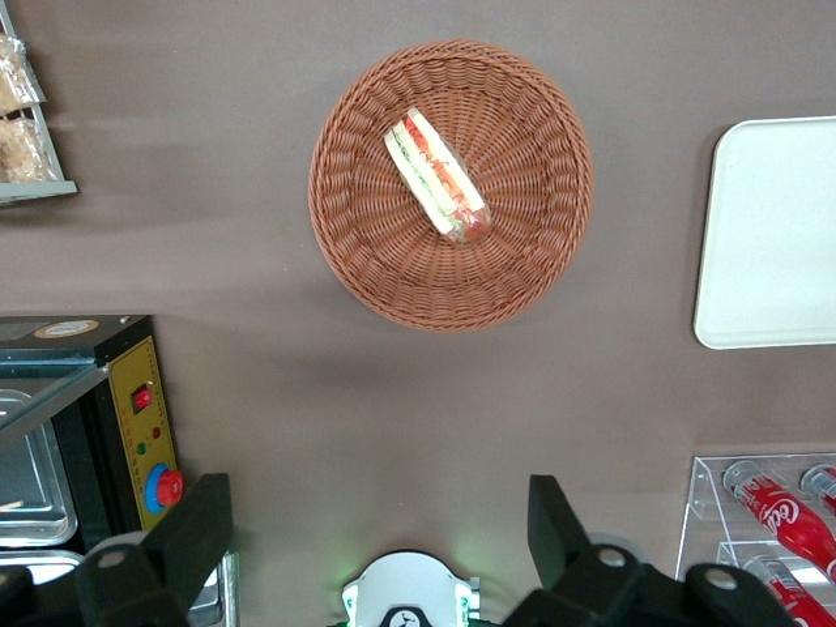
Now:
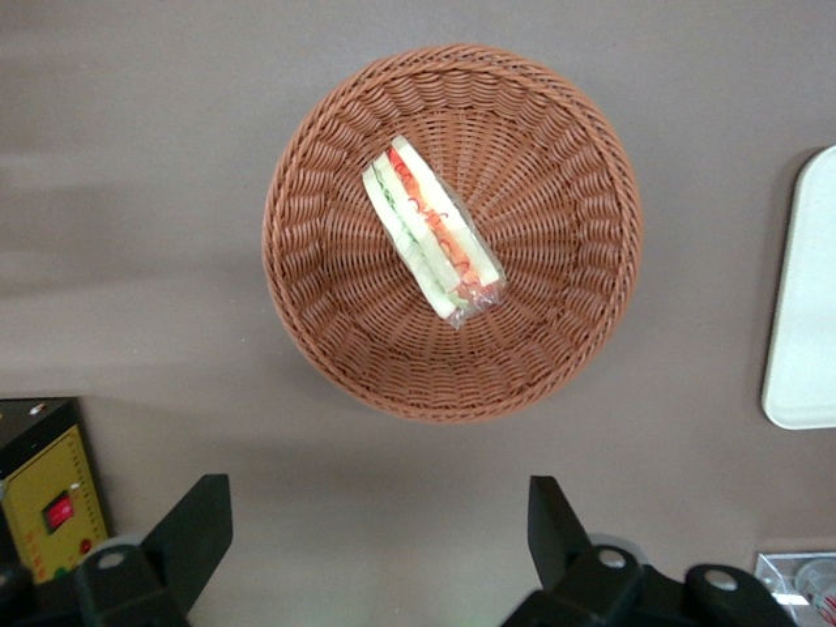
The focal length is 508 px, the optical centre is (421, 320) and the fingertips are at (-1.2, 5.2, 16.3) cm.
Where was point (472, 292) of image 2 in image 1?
[465, 215]
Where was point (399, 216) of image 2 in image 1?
[412, 165]
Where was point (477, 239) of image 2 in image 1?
[470, 182]
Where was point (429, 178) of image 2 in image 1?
[435, 137]
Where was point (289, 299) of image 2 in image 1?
[327, 231]
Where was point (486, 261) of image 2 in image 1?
[476, 195]
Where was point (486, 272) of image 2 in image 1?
[475, 200]
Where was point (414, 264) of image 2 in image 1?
[423, 198]
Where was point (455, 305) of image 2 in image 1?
[452, 225]
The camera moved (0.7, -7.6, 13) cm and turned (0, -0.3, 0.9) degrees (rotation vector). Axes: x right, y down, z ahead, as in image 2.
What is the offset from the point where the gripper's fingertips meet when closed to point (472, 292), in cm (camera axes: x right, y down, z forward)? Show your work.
In image 1: (465, 215)
Lens distortion: small
Corrected for the turn = (465, 215) rotated by (0, 0.3, -0.9) degrees = (466, 214)
Shift in y = 214 - 292 = -78 px
Pixels from centre = 214 - 320 = -106 px
Depth = (focal length × move down - pixels from centre × move ahead) / shift = (508 × (-7.6) - (-106) × 13) / (-78) = (-3860.8 - (-1378)) / (-78) = -2482.8 / (-78) = 31.8 cm
Right of the camera = (x - centre x) × depth / focal length = (472 - 421) × 31.8 / 508 = 3.2 cm
Down from the camera = (y - centre y) × depth / focal length = (292 - 320) × 31.8 / 508 = -1.8 cm
From the fingertips = (right, down, depth) - fingertips = (3.2, -1.8, 31.8) - (-1.2, 5.2, 16.3) = (4.4, -7.0, 15.5) cm
Would the fingertips close on that exact spot? no
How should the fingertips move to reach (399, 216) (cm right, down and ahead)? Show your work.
In image 1: (412, 165)
Lens distortion: small
Corrected for the turn = (412, 165) rotated by (0, 0.3, -0.9) degrees = (412, 165)
Shift in y = 165 - 216 = -51 px
Pixels from centre = 165 - 320 = -155 px
Depth = (focal length × move down - pixels from centre × move ahead) / shift = (508 × (-7.6) - (-155) × 13) / (-51) = (-3860.8 - (-2015)) / (-51) = -1845.8 / (-51) = 36.2 cm
Right of the camera = (x - centre x) × depth / focal length = (399 - 421) × 36.2 / 508 = -1.6 cm
Down from the camera = (y - centre y) × depth / focal length = (216 - 320) × 36.2 / 508 = -7.4 cm
From the fingertips = (right, down, depth) - fingertips = (-1.6, -7.4, 36.2) - (-1.2, 5.2, 16.3) = (-0.4, -12.6, 19.9) cm
Would the fingertips close on that exact spot? no
